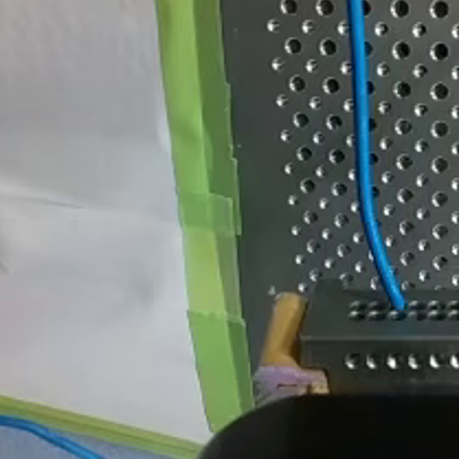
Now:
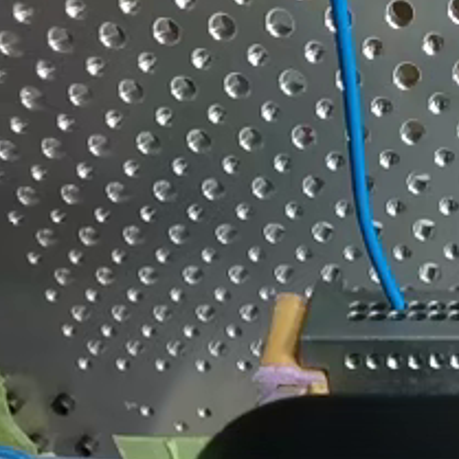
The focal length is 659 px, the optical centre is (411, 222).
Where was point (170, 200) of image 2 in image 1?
hidden
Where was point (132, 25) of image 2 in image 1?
[421, 255]
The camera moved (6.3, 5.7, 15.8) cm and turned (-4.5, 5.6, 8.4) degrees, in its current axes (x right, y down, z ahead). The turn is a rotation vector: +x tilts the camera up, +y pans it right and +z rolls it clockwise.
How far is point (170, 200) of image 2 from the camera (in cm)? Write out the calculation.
In image 1: hidden, so can't triangulate
Depth by eye ≈ 25.8 cm
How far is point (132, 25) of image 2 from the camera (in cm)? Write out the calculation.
In image 1: (421, 255)
Lens distortion: small
Corrected for the turn = (421, 255) rotated by (4.5, -5.6, -8.4) degrees = (358, 206)
Shift in x = 358 − 132 = 226 px
Pixels from centre = 358 − 411 = -53 px
Depth = (focal length × move right − pixels from centre × move ahead) ÷ shift = (659 × 6.3 − (-53) × 15.8) ÷ 226 = (4151.7 − (-837.4)) ÷ 226 = 4989.1 ÷ 226 = 22.1 cm
